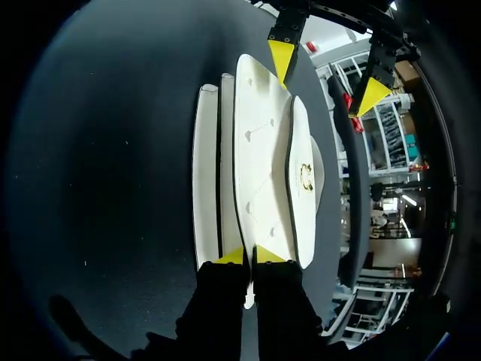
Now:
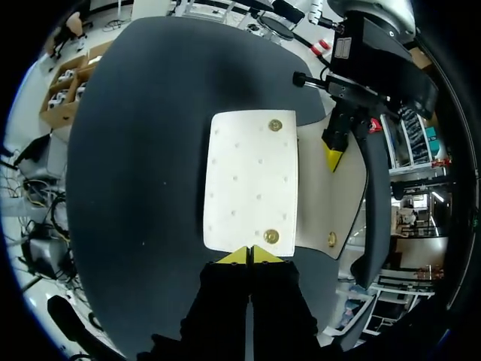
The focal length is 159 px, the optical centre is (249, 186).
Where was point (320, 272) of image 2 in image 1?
[324, 277]
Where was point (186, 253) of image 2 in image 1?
[166, 281]
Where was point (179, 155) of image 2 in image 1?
[162, 99]
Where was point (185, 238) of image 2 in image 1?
[161, 252]
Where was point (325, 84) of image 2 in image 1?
moved
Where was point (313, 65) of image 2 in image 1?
hidden
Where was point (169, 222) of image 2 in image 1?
[130, 223]
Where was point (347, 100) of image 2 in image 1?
moved
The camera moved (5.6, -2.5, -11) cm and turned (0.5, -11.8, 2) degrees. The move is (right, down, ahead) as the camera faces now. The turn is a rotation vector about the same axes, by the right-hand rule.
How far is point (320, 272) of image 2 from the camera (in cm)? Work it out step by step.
In image 1: (324, 277)
Lens distortion: too large to triangulate
Depth ≈ 39.1 cm
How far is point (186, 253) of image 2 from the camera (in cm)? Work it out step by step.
In image 1: (166, 281)
Lens distortion: too large to triangulate
Depth ≈ 22.6 cm
